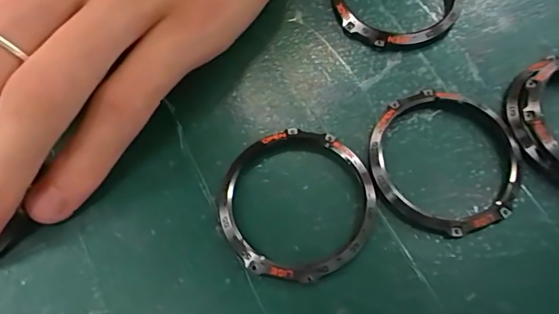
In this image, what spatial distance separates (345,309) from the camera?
0.407ft

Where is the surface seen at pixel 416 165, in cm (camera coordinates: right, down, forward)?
(4.5, 0.3, 14.4)

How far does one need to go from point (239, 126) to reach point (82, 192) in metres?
0.052

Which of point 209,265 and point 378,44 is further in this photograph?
point 378,44

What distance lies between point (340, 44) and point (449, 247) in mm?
78

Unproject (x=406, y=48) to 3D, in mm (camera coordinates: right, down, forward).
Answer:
(45, -38, 155)

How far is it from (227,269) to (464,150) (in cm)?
8.4

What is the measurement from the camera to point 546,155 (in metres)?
0.134

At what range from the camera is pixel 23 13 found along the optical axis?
0.121 m

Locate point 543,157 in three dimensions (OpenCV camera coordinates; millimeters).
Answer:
(82, 0, 135)

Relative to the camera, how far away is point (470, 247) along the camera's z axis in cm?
12.9

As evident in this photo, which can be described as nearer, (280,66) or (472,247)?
(472,247)

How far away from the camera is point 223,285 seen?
0.129 meters

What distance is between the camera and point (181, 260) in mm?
134

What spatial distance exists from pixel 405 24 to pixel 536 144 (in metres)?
0.061

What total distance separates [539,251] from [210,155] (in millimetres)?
104

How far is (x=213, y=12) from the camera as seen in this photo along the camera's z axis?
13.6cm

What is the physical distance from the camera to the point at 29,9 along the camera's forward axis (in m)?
0.121

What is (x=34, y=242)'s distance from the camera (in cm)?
13.8

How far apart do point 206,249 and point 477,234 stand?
0.082m

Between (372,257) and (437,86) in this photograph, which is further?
(437,86)
